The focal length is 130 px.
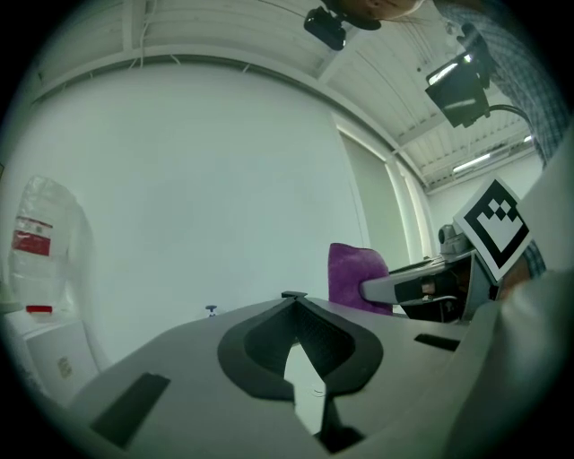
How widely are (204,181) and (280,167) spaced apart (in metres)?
0.373

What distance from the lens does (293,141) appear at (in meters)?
0.745

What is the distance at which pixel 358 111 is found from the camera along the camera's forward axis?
3.735ft

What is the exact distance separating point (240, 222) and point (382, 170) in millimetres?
1866

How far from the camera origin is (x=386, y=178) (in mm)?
1486

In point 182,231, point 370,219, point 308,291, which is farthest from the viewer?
point 370,219

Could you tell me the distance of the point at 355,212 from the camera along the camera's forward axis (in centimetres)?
85.5

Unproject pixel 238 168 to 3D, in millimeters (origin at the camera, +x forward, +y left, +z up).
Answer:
(567, 231, 272)

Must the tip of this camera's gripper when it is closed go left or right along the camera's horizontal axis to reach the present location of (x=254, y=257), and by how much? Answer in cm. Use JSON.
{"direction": "left", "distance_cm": 14.7}

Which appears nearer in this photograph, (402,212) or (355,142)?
(355,142)

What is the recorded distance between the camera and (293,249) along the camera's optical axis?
0.608m

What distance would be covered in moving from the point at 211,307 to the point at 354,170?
4.710ft

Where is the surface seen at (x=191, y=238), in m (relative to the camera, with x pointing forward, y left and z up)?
(0.438, 0.360, -0.039)

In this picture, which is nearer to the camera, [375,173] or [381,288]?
[381,288]

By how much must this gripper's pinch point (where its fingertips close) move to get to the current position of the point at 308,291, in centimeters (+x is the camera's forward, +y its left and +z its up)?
(48.8, -8.6, -24.5)

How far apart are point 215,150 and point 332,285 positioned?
2.304 feet

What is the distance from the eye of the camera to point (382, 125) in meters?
1.312

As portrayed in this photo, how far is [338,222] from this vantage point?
0.764 meters

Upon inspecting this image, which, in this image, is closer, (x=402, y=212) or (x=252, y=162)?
(x=252, y=162)

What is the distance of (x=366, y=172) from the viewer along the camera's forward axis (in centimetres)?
125.6

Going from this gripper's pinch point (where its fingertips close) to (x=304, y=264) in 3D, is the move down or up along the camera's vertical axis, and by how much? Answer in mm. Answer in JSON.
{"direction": "down", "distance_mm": 117}

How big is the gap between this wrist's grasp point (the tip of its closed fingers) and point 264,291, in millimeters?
466

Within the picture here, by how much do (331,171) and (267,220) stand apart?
1.840 ft

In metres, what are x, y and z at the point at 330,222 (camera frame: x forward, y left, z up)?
(0.736, -0.232, 0.032)

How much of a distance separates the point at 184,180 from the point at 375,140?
2.040m

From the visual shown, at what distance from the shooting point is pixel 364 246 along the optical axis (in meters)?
0.824

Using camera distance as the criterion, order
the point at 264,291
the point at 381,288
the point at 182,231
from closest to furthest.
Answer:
1. the point at 381,288
2. the point at 182,231
3. the point at 264,291
